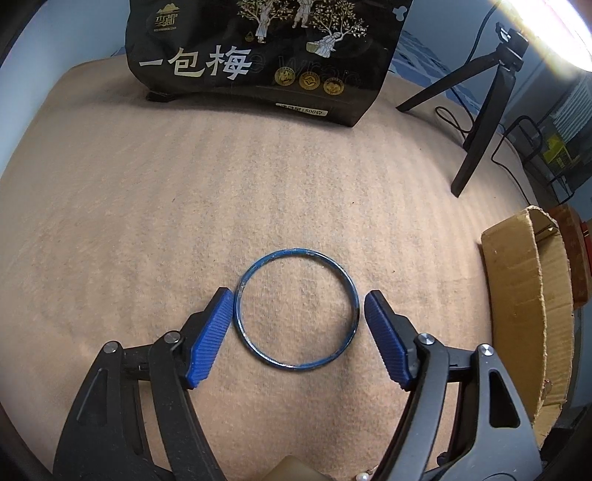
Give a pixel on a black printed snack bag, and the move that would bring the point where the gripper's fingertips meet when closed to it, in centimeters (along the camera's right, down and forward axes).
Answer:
(259,56), offset (-2.9, -17.4, 0.7)

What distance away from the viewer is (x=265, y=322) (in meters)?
0.116

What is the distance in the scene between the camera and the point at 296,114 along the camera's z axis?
7.46 inches

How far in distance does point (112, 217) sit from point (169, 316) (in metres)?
0.082

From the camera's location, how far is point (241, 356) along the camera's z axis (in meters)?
0.106

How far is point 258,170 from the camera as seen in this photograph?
0.155 metres

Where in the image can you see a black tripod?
(481,122)

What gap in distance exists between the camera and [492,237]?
15.3 centimetres

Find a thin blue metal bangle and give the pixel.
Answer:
(296, 309)

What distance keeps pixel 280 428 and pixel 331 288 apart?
0.297 feet

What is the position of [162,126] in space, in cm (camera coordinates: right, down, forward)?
(-11.6, -9.2, 15.7)

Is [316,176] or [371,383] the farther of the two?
[316,176]

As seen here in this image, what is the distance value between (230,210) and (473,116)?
523 mm

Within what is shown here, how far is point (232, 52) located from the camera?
134 millimetres

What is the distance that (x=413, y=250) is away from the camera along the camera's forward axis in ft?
0.505

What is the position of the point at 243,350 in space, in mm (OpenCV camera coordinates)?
(-29, 62, 108)

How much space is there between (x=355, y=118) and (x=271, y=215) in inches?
4.98

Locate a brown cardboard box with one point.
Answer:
(518, 296)

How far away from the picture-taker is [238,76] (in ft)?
0.491

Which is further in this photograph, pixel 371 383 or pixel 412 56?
pixel 412 56

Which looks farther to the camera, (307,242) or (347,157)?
(347,157)
